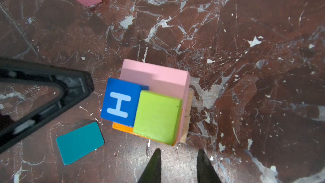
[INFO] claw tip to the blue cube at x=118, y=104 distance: 5.6 centimetres
